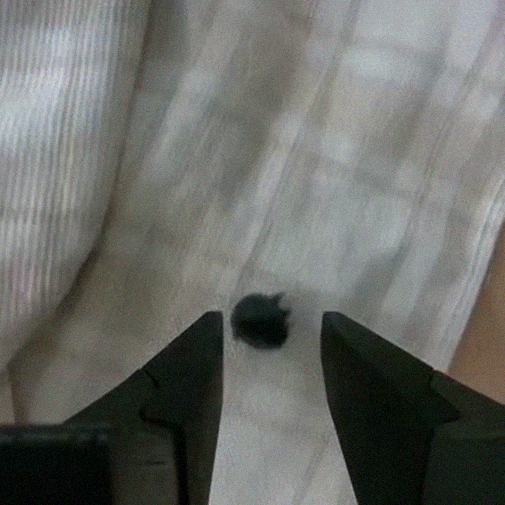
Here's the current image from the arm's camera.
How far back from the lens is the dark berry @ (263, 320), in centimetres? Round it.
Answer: 12cm
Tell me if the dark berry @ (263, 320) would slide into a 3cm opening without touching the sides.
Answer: yes
